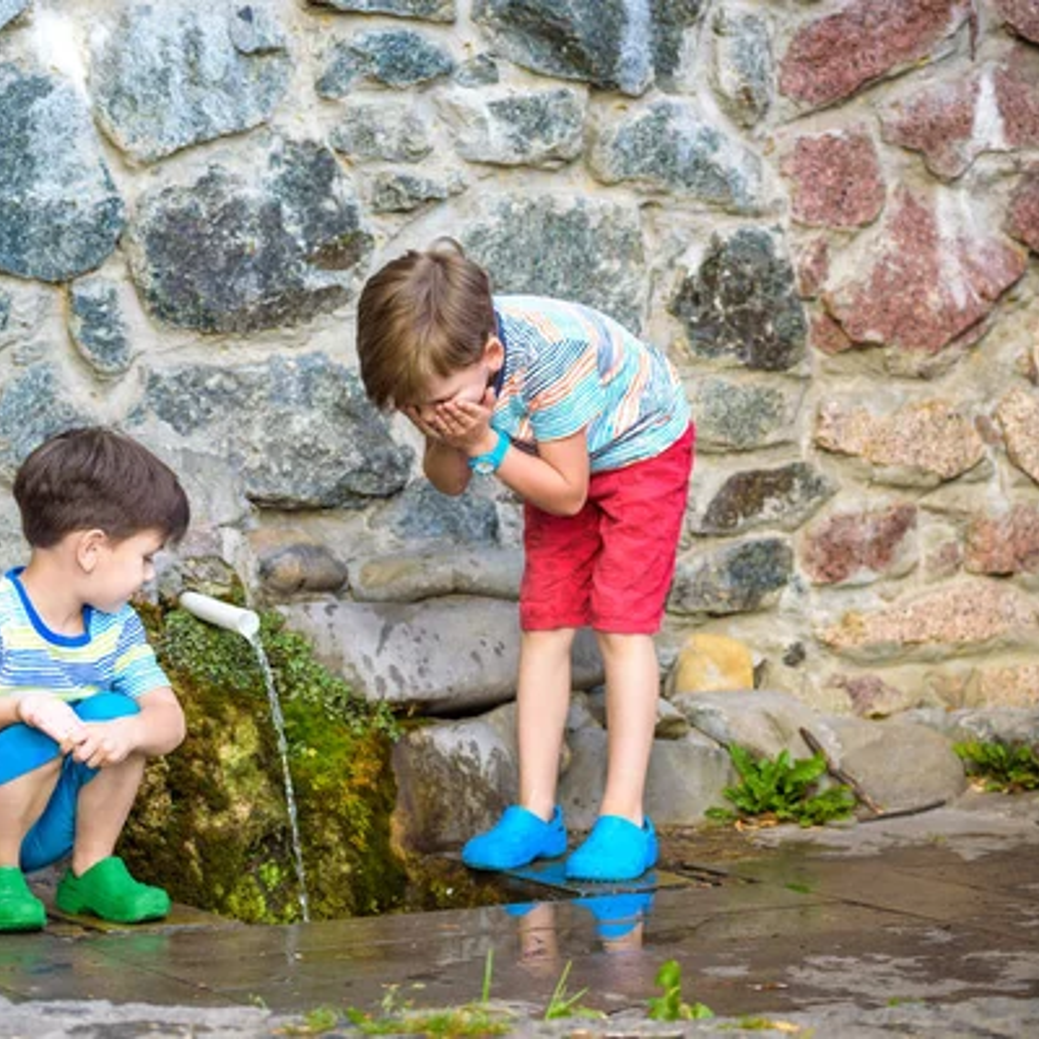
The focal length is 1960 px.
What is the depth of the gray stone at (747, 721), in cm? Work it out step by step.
Opposite edges: (672, 699), (841, 756)
Physical span ≈ 41.8 cm
Span in pixels = √((841 − 672)² + (756 − 699)²) = 178 px
Distance = focal length × physical span / span in pixels = 1960 × 41.8 / 178 = 460.3 cm
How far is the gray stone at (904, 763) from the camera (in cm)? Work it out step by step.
Opposite edges: (837, 761), (965, 768)
Physical span ≈ 30.1 cm
Span in pixels = √((965 − 837)² + (768 − 761)²) = 128 px
Distance = focal length × physical span / span in pixels = 1960 × 30.1 / 128 = 460.9 cm
